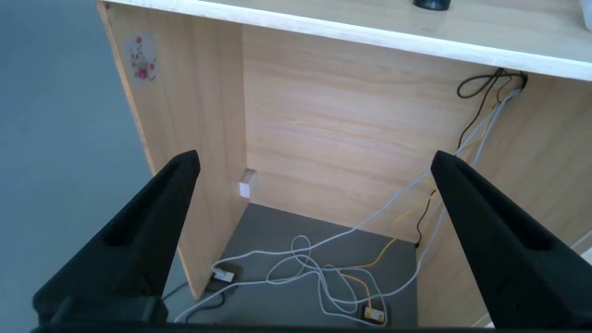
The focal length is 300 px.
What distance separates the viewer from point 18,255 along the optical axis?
3.967 ft

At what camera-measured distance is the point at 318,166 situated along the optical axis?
115.8 cm

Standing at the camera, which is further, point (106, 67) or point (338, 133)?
point (106, 67)

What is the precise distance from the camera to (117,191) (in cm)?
144.2

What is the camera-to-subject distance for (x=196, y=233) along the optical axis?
92.5 cm

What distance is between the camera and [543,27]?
0.404 m

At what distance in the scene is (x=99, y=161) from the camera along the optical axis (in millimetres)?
1544

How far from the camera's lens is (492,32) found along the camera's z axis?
0.366 metres

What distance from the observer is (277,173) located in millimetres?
1228

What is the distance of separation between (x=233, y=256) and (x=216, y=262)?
71mm

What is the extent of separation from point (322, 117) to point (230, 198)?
44.1cm

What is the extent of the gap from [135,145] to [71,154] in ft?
0.999

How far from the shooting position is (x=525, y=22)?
1.356ft

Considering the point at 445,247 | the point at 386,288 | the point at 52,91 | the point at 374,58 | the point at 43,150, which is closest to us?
the point at 374,58

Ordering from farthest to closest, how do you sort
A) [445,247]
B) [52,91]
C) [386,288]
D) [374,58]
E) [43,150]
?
[52,91]
[43,150]
[386,288]
[445,247]
[374,58]

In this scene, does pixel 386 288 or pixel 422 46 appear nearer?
pixel 422 46

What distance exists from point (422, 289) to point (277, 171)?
0.683 metres

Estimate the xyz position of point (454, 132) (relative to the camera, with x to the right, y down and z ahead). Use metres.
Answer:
(0.477, -0.119, 0.949)

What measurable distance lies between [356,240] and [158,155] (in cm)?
88.7

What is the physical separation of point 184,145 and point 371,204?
77.1cm

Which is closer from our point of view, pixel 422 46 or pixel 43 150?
pixel 422 46

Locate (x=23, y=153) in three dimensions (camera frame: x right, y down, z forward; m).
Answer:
(-1.367, -0.095, 1.559)

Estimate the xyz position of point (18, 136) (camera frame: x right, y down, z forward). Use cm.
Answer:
(-145.4, -18.6, 162.7)
